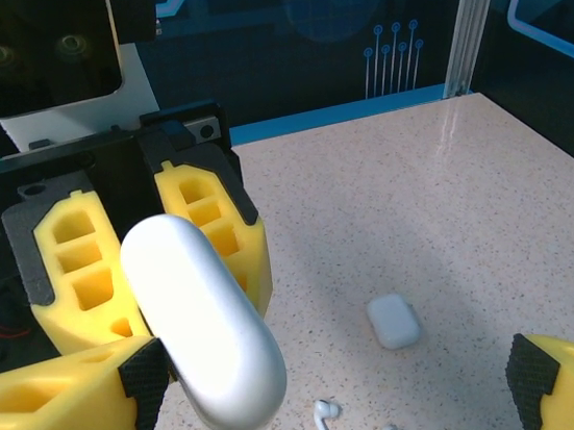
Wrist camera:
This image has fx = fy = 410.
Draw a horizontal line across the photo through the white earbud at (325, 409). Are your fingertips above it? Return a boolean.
true
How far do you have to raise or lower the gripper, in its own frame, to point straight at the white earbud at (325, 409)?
down by 10.1 in
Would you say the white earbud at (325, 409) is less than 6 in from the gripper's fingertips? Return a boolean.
false
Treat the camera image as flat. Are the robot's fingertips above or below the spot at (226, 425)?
above
